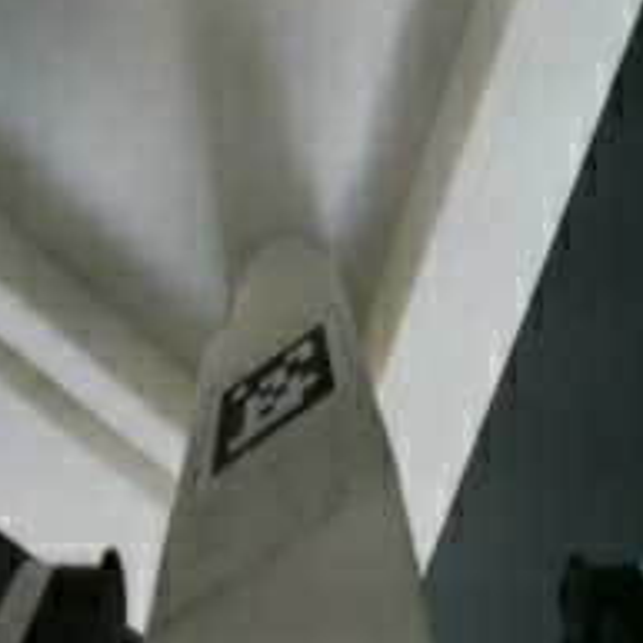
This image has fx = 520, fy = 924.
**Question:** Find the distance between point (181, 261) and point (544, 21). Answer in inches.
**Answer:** 3.8 inches.

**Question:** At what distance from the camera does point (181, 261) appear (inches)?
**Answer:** 5.6 inches.

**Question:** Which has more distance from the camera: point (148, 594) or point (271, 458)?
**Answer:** Point (148, 594).

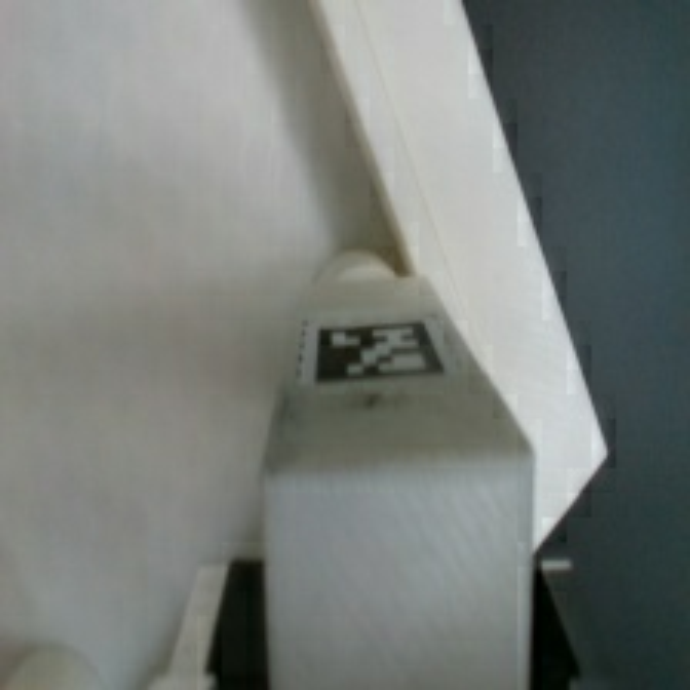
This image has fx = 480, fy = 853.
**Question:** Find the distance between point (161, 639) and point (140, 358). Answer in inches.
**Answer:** 1.9 inches.

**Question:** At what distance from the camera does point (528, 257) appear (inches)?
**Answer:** 4.7 inches.

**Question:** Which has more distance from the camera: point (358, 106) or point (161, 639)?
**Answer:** Point (161, 639).

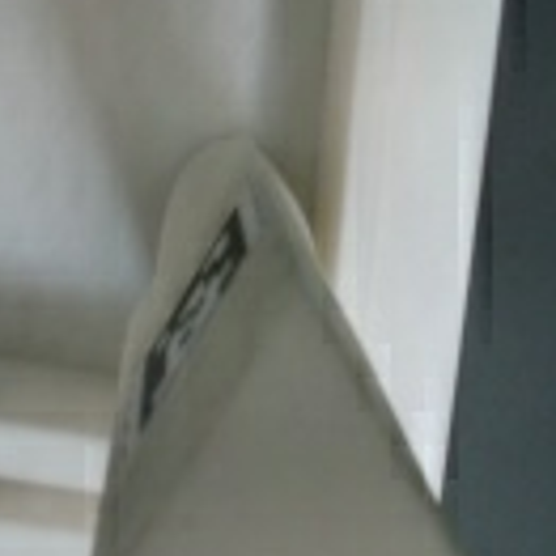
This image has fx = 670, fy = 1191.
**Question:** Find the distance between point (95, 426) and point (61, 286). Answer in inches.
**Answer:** 1.0 inches.

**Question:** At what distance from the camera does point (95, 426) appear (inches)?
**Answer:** 5.3 inches.

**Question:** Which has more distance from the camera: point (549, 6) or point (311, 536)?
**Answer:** Point (549, 6).

